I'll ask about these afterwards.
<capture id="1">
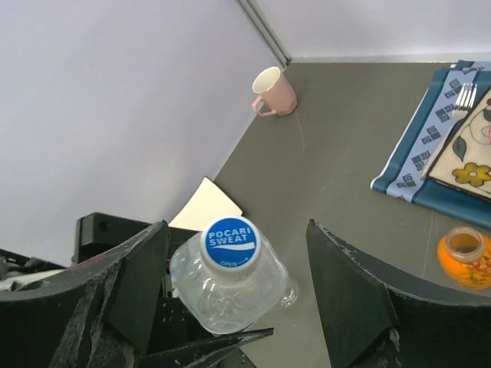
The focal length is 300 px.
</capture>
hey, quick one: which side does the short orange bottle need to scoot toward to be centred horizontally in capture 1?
Left
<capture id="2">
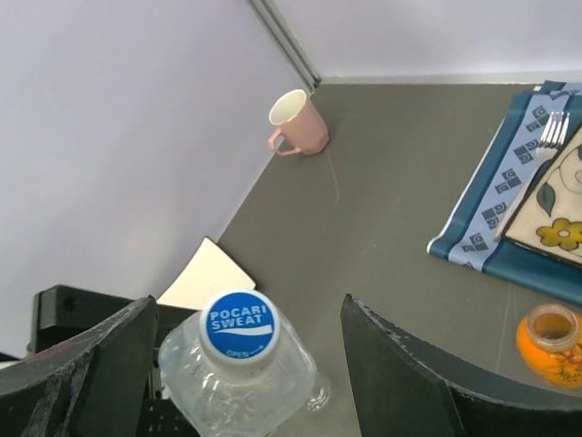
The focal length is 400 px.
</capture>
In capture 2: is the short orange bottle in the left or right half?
Right
